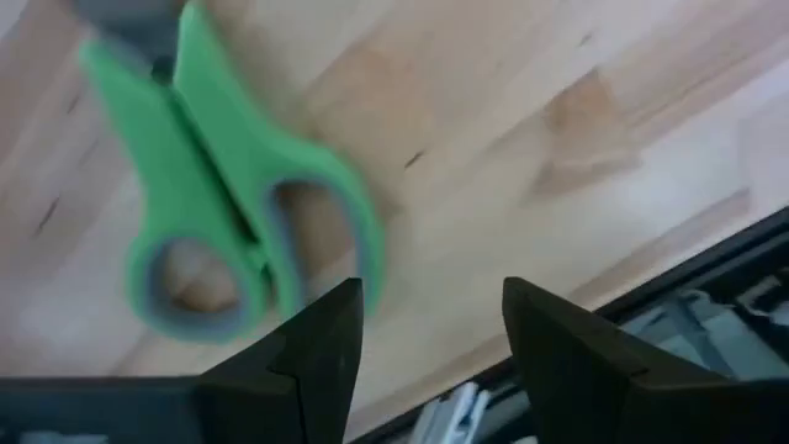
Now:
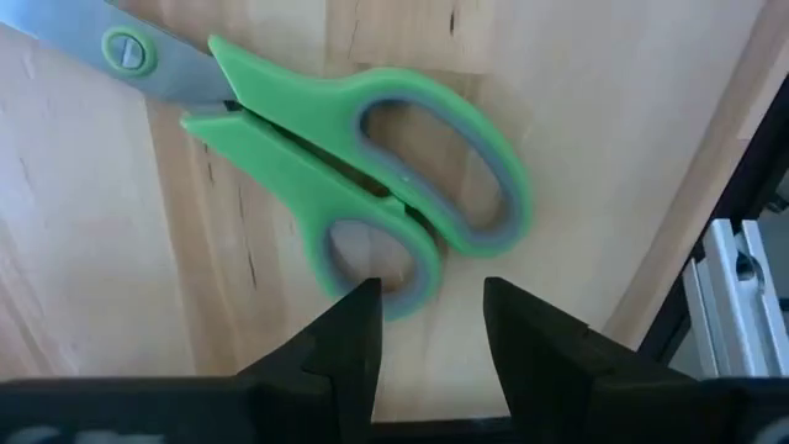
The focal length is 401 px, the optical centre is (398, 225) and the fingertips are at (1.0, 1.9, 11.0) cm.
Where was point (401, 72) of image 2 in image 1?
[344, 172]
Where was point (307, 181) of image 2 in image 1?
[186, 195]
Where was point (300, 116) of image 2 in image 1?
[229, 145]
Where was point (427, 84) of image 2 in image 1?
[356, 194]
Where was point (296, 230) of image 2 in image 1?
[136, 223]
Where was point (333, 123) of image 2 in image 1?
[254, 170]
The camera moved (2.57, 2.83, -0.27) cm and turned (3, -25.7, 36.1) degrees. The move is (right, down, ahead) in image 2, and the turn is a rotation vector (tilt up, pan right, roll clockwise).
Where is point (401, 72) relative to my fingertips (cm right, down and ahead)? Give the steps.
Match in image 1: (344, 172)
Lens distortion: small
With the camera's turn undone = (344, 172) rotated by (-3, 25.7, -36.1) degrees = (501, 177)
Disparity in y = 177 - 72 = 105 px
Pixels from centre = 177 - 225 = -48 px
Depth = (focal length * move down - pixels from centre * move ahead) / disparity = (401 * 2.83 - (-48) * (-0.27)) / 105 = (1134.83 - 12.96) / 105 = 1121.87 / 105 = 10.7 cm
Right of the camera = (x - centre x) * depth / focal length = (401 - 398) * 10.7 / 401 = 0.1 cm
Down from the camera = (y - centre y) * depth / focal length = (72 - 225) * 10.7 / 401 = -4.1 cm
From the fingertips = (right, down, depth) - fingertips = (0.1, -4.1, 10.7) - (1.0, 1.9, 11.0) = (-0.9, -6.0, -0.3) cm
If I closed now, would that point be between the fingertips? no
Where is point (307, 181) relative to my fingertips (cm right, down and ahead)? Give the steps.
Match in image 1: (186, 195)
Lens distortion: small
With the camera's turn undone = (186, 195) rotated by (-3, 25.7, -36.1) degrees = (398, 282)
Disparity in y = 282 - 181 = 101 px
Pixels from centre = 282 - 225 = 57 px
Depth = (focal length * move down - pixels from centre * move ahead) / disparity = (401 * 2.83 - 57 * (-0.27)) / 101 = (1134.83 - (-15.39)) / 101 = 1150.22 / 101 = 11.4 cm
Right of the camera = (x - centre x) * depth / focal length = (307 - 398) * 11.4 / 401 = -2.6 cm
Down from the camera = (y - centre y) * depth / focal length = (181 - 225) * 11.4 / 401 = -1.3 cm
From the fingertips = (right, down, depth) - fingertips = (-2.6, -1.3, 11.4) - (1.0, 1.9, 11.0) = (-3.6, -3.2, 0.4) cm
If I closed now, would that point be between the fingertips? no
